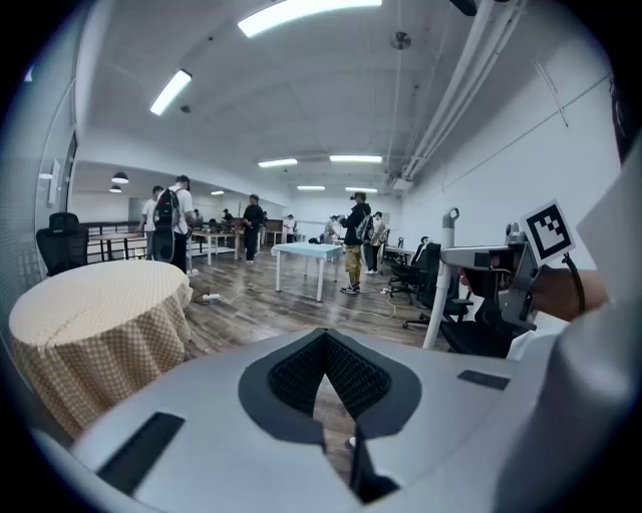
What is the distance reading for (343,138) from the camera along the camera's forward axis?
11.242 feet

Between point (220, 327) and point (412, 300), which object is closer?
point (220, 327)

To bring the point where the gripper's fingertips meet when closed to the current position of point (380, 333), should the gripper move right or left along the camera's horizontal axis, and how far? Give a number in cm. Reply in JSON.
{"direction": "right", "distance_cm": 62.5}

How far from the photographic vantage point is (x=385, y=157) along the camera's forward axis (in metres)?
3.922

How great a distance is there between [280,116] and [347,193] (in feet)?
12.628

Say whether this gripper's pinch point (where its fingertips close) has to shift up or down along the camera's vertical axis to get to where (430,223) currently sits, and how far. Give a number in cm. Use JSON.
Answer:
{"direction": "up", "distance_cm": 77.3}

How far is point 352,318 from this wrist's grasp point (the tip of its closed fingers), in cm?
188.7

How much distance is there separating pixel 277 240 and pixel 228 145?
13.112 ft

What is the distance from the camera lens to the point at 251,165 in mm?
4779

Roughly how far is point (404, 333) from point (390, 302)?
2.803ft

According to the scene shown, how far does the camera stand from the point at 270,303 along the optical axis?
194.8 centimetres

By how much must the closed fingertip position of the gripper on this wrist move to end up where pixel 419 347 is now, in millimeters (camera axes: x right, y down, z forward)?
(978, 895, 1145)

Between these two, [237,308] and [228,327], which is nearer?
[228,327]

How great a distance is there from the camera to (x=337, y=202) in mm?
5995

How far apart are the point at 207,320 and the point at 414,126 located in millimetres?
4605

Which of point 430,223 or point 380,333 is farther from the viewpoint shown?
point 430,223

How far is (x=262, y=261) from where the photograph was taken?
4.207 m

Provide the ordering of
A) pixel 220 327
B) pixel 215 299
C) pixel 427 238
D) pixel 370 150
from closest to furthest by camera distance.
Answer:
pixel 220 327 → pixel 215 299 → pixel 427 238 → pixel 370 150

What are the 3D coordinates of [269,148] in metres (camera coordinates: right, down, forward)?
(-1.712, -3.373, 4.076)

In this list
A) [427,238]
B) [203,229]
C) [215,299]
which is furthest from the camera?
[203,229]

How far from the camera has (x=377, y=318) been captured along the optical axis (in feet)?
5.991

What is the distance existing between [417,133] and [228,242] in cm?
645.4

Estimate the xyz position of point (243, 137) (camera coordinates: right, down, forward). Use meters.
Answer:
(-2.291, -3.362, 3.392)

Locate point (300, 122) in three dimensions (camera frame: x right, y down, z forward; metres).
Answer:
(-0.552, -3.191, 2.940)

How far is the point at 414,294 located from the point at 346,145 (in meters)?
4.191

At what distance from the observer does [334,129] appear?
3.111m

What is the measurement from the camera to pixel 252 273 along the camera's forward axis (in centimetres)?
303.6
